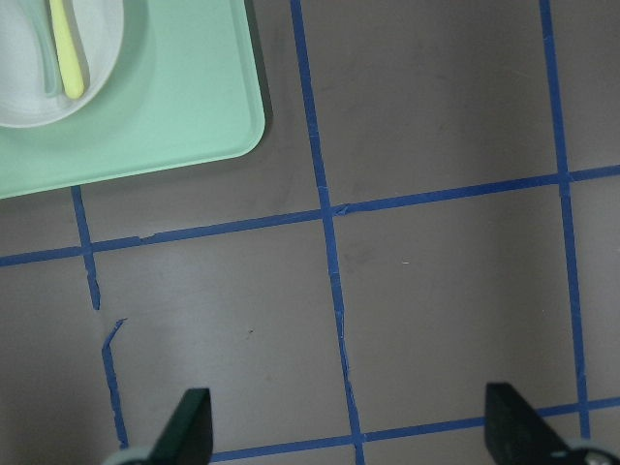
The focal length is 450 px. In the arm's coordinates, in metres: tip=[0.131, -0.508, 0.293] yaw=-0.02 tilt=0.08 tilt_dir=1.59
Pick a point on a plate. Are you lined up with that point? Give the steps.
Plate: pixel (26, 107)
Going straight down, the gripper lands at: (327, 283)
Gap right in the image: about -0.294 m
Gap up in the image: about 0.182 m
Image right, in the arm's axes = (cos(yaw), sin(yaw)) = (cos(-0.02), sin(-0.02)) = (1.000, -0.020)
Image up, in the arm's axes = (-sin(yaw), cos(yaw)) = (0.020, 1.000)
Move = gap right * image right + gap up * image up = -0.294 * (1.000, -0.020) + 0.182 * (0.020, 1.000) = (-0.290, 0.188) m
Target = tip + move = (0.131, -0.508) + (-0.290, 0.188) = (-0.159, -0.320) m
Length of the move = sqrt((-0.290)^2 + 0.188^2) = 0.346 m
Lined up (within 0.02 m)? 0.346 >= 0.02, so no
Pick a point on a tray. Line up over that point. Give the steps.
Tray: pixel (179, 104)
Going straight down, the gripper lands at: (327, 283)
Gap right in the image: about -0.143 m
Gap up in the image: about 0.181 m
Image right, in the arm's axes = (cos(yaw), sin(yaw)) = (cos(-0.02), sin(-0.02)) = (1.000, -0.020)
Image up, in the arm's axes = (-sin(yaw), cos(yaw)) = (0.020, 1.000)
Move = gap right * image right + gap up * image up = -0.143 * (1.000, -0.020) + 0.181 * (0.020, 1.000) = (-0.139, 0.184) m
Target = tip + move = (0.131, -0.508) + (-0.139, 0.184) = (-0.008, -0.324) m
Length of the move = sqrt((-0.139)^2 + 0.184^2) = 0.231 m
Already lined up (within 0.02 m)? 0.231 >= 0.02, so no
